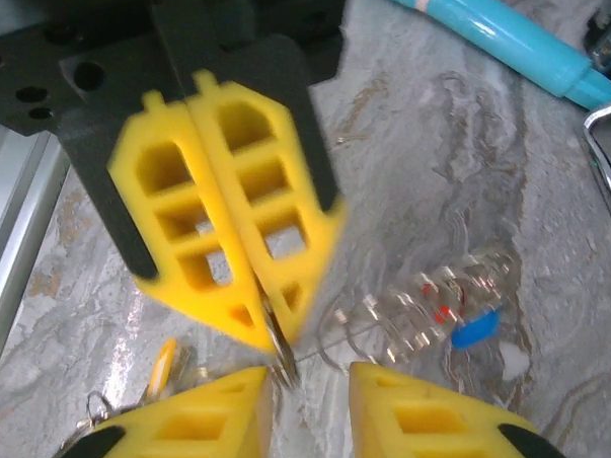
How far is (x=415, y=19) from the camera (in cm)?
34.7

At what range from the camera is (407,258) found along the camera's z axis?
0.253 metres

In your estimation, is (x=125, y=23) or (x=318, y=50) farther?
(x=318, y=50)

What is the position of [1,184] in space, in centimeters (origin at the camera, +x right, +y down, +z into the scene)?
(-20.3, -2.9, 26.3)

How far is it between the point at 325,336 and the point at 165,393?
0.307 feet

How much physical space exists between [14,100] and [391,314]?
0.675 ft

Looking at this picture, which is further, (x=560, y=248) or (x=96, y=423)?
(x=560, y=248)

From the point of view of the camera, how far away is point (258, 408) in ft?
0.257

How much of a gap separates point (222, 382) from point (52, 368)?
0.187m

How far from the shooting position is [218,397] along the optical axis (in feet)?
0.244

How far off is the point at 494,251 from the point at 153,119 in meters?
0.239

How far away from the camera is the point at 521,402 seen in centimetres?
22.0

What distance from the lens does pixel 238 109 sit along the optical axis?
0.274ft

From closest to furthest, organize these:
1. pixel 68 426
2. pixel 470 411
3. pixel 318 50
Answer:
1. pixel 470 411
2. pixel 318 50
3. pixel 68 426

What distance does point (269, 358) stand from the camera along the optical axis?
0.734 ft

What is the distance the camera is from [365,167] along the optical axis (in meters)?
0.280

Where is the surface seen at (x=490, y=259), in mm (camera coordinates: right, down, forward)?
(121, 20, 256)

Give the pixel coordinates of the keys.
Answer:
(93, 421)
